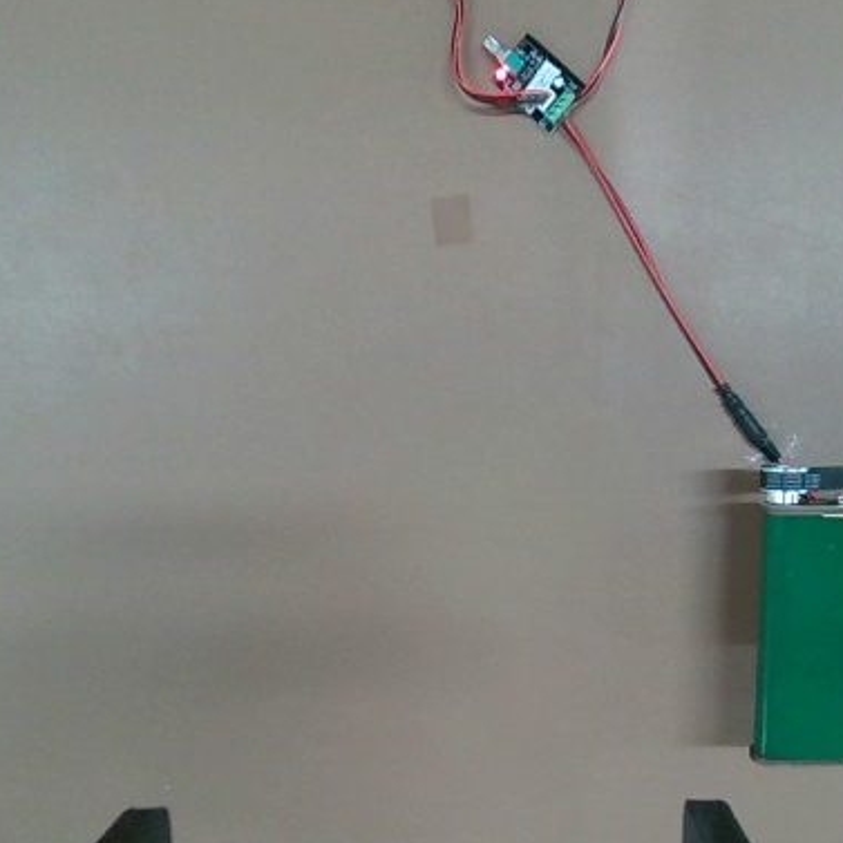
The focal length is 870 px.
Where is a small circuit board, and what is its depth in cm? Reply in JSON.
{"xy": [528, 68], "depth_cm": 52.3}
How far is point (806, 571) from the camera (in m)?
0.502
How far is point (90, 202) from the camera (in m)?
0.554
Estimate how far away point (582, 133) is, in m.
0.535
